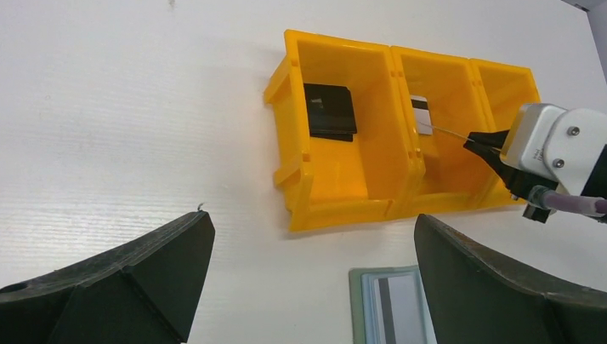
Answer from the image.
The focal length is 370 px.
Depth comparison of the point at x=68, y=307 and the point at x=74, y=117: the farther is the point at x=74, y=117.
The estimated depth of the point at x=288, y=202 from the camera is 36.6 centimeters.
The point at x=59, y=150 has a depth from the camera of 31.4 centimeters.
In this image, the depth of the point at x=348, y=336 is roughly 36.2 centimeters.
